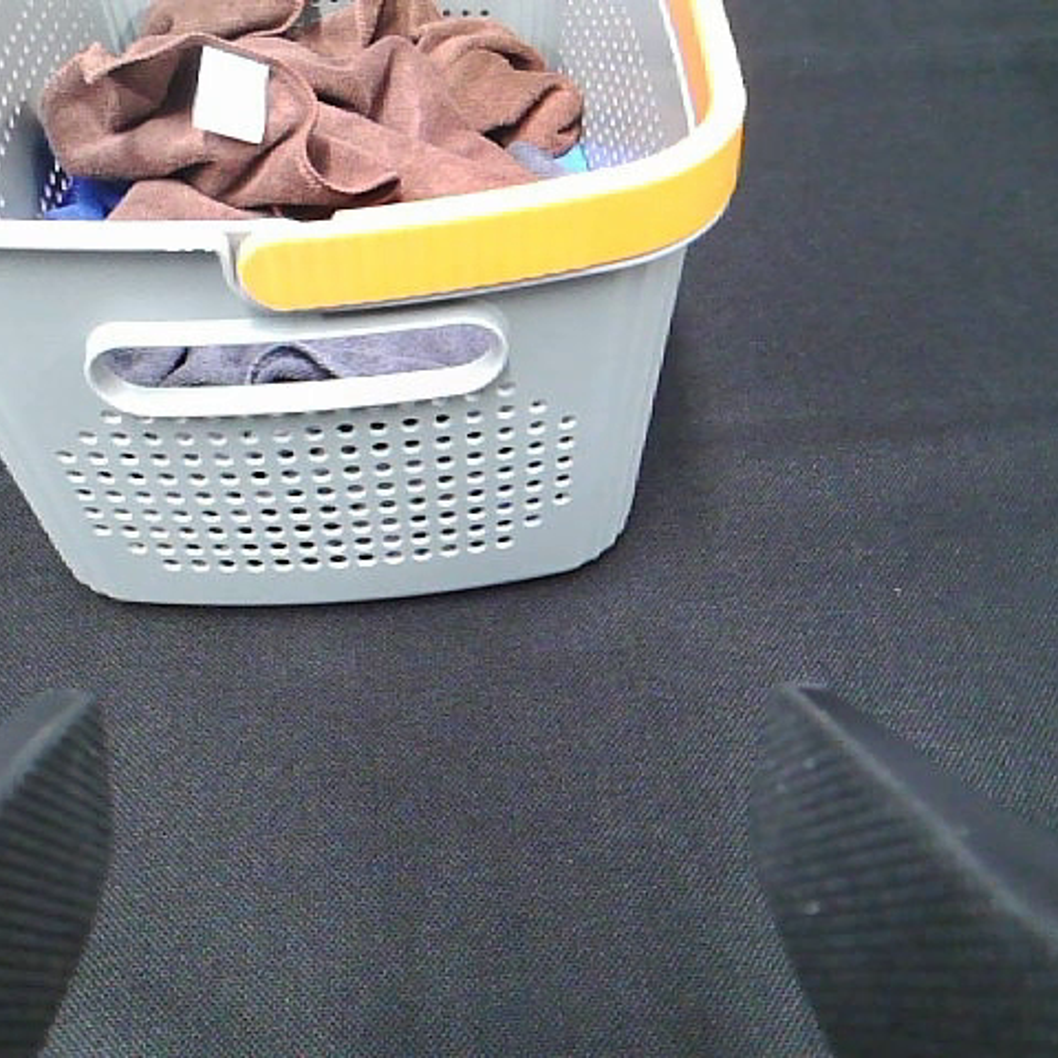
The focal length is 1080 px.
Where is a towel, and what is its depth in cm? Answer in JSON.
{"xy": [395, 100], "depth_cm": 50.5}
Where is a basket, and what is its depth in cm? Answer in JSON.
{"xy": [488, 472], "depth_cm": 36.3}
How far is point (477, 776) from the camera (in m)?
0.382
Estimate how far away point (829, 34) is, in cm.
68.4
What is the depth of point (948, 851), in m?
0.084
